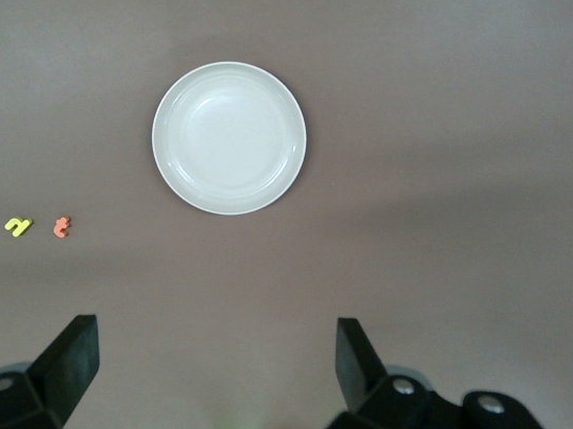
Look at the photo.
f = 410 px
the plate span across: 19.7 cm.
